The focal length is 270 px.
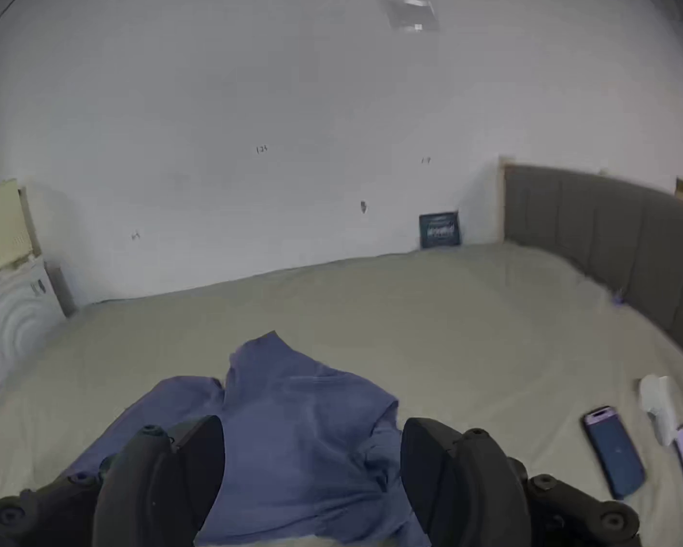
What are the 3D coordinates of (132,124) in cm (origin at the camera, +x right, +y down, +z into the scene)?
(-82.9, -64.3, 80.1)

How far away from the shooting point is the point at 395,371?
455mm

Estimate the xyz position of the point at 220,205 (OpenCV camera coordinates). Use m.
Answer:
(-0.458, -0.273, 0.976)

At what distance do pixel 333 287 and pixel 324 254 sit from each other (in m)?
0.273

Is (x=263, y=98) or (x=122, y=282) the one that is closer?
(x=263, y=98)

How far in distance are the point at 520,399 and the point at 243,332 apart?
609 millimetres

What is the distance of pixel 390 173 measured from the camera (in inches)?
39.76

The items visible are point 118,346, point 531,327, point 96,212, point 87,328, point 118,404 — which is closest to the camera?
point 118,404

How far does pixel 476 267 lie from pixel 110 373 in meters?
1.107

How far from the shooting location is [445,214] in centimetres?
108.3

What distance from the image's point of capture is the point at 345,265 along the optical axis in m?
1.028

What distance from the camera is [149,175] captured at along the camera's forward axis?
89.1 centimetres

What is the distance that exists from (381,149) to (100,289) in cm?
144.1

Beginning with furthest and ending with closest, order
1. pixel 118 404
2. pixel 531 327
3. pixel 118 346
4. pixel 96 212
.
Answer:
pixel 96 212, pixel 118 346, pixel 531 327, pixel 118 404

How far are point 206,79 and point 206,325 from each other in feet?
2.997

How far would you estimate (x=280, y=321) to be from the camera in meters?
0.673

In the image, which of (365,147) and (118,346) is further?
(365,147)

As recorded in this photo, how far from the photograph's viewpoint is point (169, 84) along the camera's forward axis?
776mm

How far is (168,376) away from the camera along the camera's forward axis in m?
0.479

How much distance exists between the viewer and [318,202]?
3.340ft

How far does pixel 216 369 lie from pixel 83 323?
85.2cm

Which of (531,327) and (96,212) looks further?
(96,212)

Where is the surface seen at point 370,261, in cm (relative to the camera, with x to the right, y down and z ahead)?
(11.0, -4.7, 104.3)
